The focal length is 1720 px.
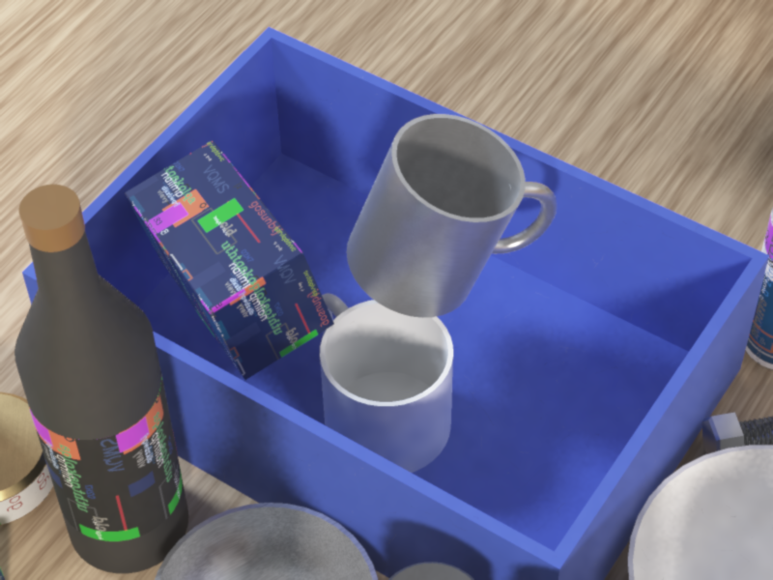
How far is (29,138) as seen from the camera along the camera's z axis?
1.292 meters

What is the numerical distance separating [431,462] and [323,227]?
0.213m

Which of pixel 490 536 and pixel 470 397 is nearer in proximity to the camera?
pixel 490 536

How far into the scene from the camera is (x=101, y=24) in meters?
1.368

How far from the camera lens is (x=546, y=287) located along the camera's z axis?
3.914 ft

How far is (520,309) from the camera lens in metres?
1.181

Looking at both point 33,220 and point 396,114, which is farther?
point 396,114

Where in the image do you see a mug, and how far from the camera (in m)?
(387, 371), 1.145 m

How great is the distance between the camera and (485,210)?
108.4cm

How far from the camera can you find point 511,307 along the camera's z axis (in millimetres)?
1182

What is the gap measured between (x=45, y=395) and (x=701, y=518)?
413 millimetres

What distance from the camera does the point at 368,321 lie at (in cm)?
109.8

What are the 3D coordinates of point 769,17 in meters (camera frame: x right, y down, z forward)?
(0.304, -0.216, 1.363)

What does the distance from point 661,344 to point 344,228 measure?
0.240 m

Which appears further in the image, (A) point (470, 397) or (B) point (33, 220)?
(A) point (470, 397)

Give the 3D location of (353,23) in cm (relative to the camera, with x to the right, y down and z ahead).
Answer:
(-2.7, -21.2, 136.5)

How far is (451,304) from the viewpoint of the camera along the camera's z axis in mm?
1075

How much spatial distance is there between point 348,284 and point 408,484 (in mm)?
267
